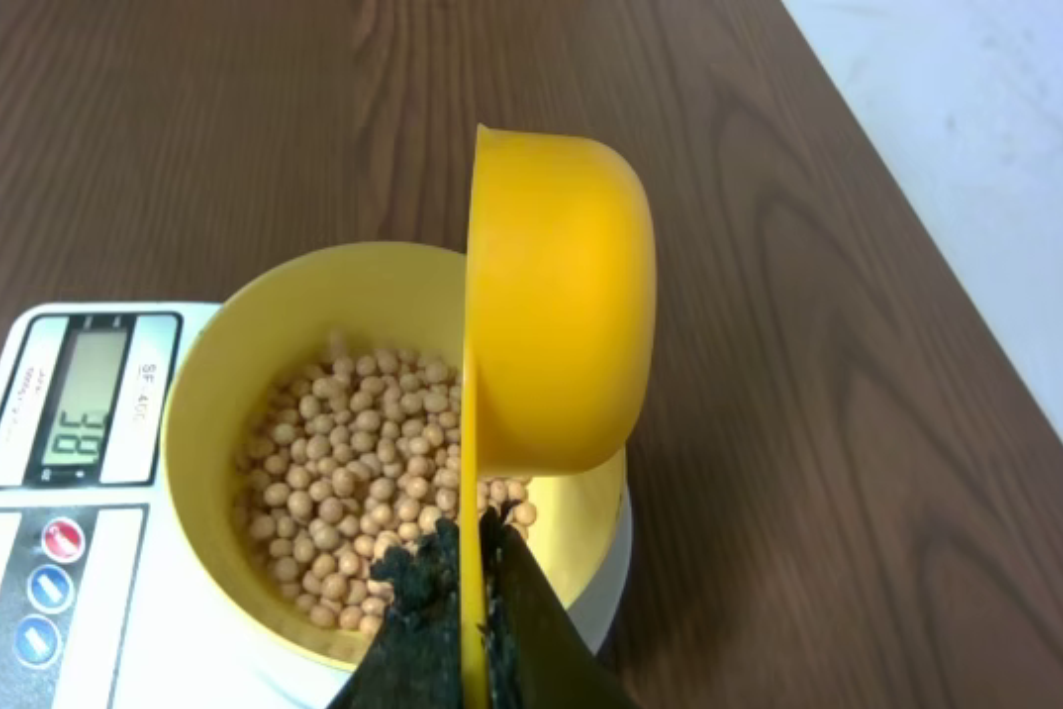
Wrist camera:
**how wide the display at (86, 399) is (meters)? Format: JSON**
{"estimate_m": 0.019}

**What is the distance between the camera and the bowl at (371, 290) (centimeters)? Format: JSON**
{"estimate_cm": 20.4}

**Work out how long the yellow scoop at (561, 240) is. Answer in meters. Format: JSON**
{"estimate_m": 0.059}

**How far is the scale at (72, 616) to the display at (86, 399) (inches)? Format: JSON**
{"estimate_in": 2.8}

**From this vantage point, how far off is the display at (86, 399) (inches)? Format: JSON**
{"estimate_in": 8.6}

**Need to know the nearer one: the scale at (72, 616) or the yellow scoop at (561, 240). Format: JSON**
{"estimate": "yellow scoop"}

